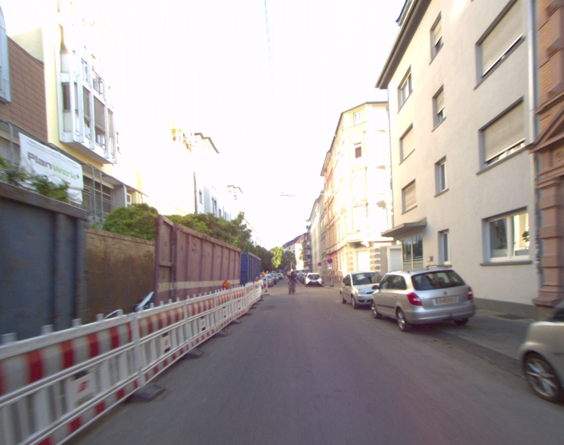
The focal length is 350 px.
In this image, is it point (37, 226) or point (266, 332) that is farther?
point (266, 332)

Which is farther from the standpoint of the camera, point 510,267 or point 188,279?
point 510,267

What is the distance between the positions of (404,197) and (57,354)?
18103 mm

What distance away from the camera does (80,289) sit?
420cm

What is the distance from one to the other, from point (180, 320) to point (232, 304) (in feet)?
15.5

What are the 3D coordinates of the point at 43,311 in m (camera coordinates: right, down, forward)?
(-2.44, 0.92, 3.54)

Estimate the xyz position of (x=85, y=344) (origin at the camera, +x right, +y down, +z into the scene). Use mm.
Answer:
(-2015, 1252, 3471)

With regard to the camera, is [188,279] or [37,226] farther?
[188,279]

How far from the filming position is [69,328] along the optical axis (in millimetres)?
3944

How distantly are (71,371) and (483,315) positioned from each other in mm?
11035

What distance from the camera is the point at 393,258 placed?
32.1 m

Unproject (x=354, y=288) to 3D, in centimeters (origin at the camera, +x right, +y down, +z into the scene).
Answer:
(295, 270, 1363)

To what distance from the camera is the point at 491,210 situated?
10.4 m

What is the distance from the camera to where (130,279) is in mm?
10292

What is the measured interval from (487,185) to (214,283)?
28.7 feet

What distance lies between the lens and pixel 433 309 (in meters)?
7.36

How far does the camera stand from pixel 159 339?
5.25 meters

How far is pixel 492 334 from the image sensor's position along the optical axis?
24.3 feet

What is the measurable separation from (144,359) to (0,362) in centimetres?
214

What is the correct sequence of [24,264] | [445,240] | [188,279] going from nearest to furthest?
[24,264], [188,279], [445,240]

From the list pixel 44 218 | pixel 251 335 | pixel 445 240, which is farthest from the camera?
pixel 445 240

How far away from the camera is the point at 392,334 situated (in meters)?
8.64

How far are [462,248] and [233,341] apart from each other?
28.6ft
